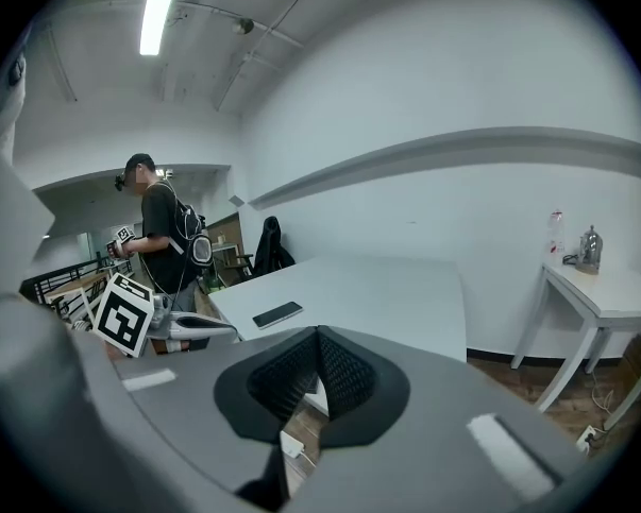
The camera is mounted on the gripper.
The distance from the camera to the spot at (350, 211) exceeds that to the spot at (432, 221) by fourteen inches.
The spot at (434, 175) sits twenty-eight inches from the camera.
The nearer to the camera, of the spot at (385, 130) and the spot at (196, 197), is the spot at (385, 130).
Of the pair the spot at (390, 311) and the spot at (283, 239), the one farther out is the spot at (283, 239).
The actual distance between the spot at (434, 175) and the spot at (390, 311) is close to thirty-two inches.
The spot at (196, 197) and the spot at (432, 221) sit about one hundred ninety-two inches from each other.
